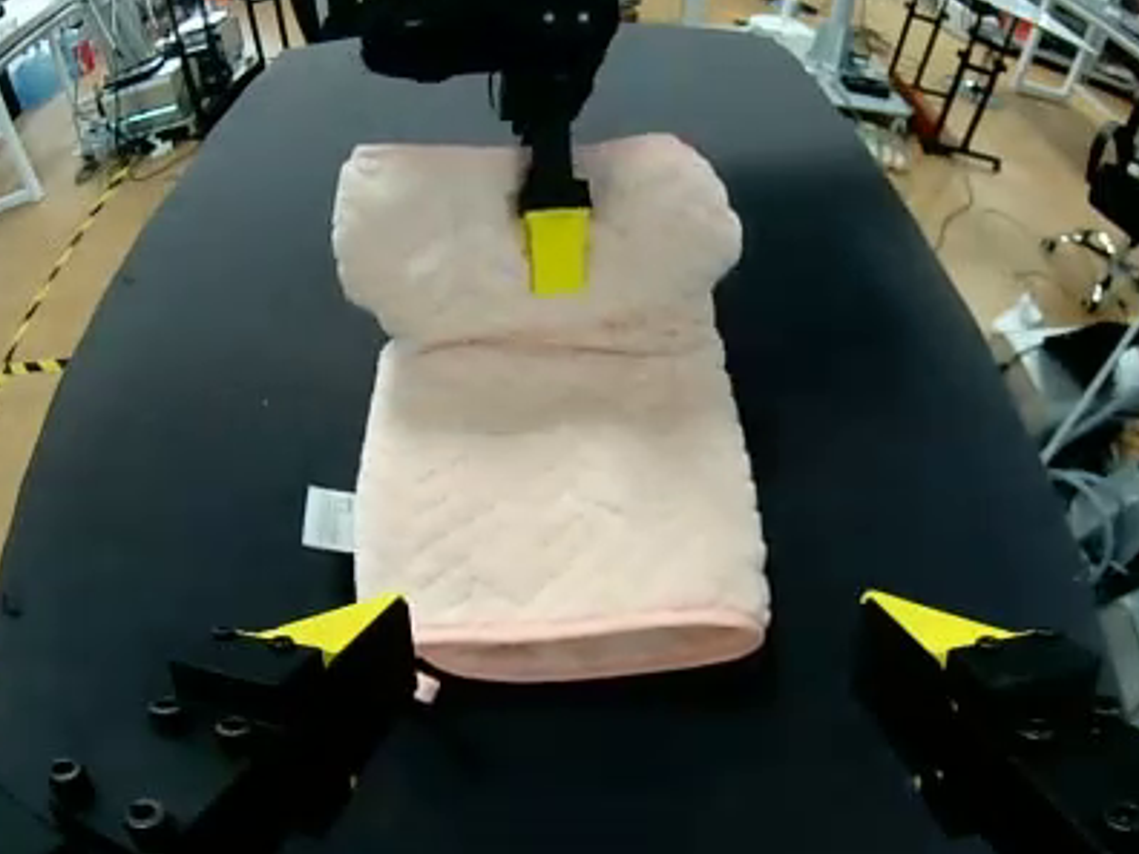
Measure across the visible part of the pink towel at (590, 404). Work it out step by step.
Real size ≈ 17.1 cm
Edge pixels: (369, 420), (728, 395)
Size in pixels = √((728 - 369)² + (420 - 395)²) = 360 px
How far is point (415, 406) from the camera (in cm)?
27.2
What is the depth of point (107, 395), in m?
0.296
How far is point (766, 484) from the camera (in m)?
0.306
